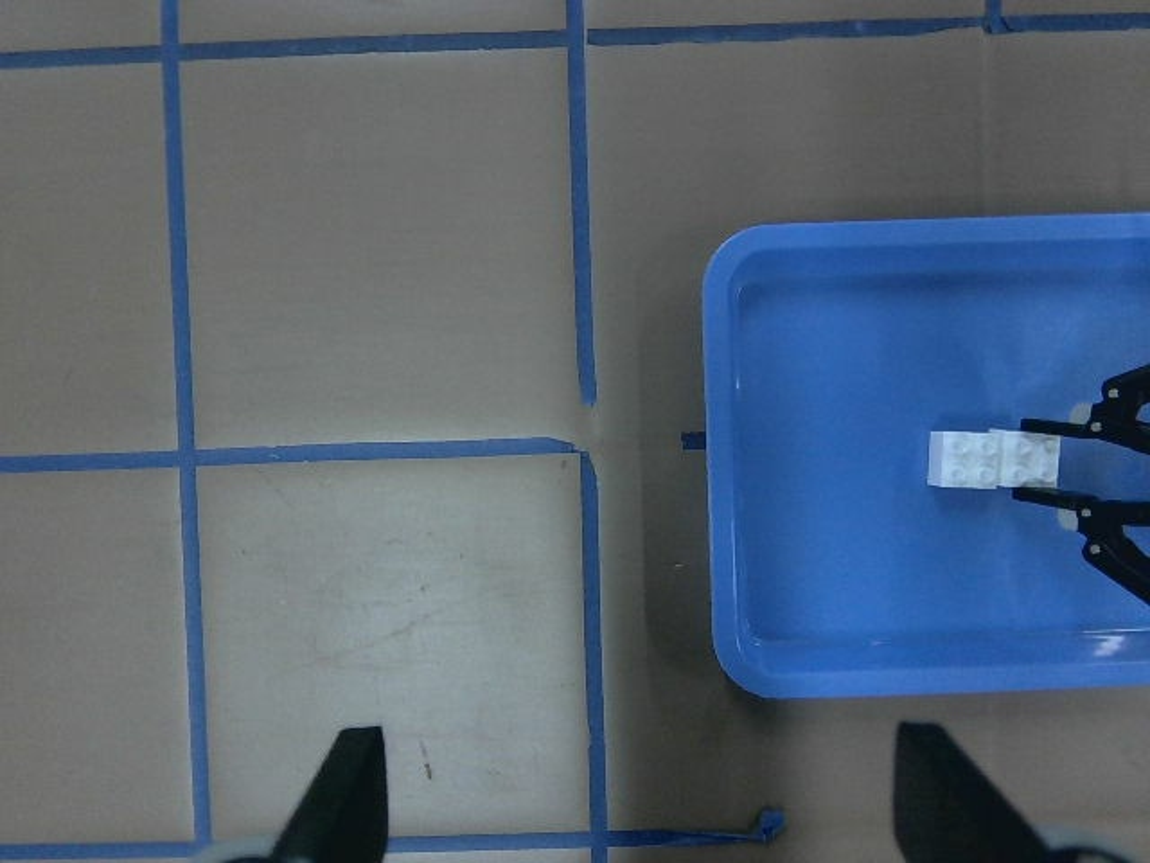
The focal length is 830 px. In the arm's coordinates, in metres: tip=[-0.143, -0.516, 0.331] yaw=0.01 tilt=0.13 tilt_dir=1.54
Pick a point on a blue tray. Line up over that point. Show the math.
Blue tray: pixel (856, 337)
Going straight down, the gripper lands at: (603, 538)
Gap right in the image ≈ 0.152 m
Gap up in the image ≈ 0.116 m
Image right, in the arm's axes = (cos(yaw), sin(yaw)) = (cos(0.01), sin(0.01)) = (1.000, 0.010)
Image up, in the arm's axes = (-sin(yaw), cos(yaw)) = (-0.010, 1.000)
Move = gap right * image right + gap up * image up = 0.152 * (1.000, 0.010) + 0.116 * (-0.010, 1.000) = (0.151, 0.118) m
Goal = tip + move = (-0.143, -0.516) + (0.151, 0.118) = (0.008, -0.398) m
Length of the move = sqrt(0.151^2 + 0.118^2) = 0.192 m
Lined up already (within 0.02 m)? 0.192 >= 0.02, so no
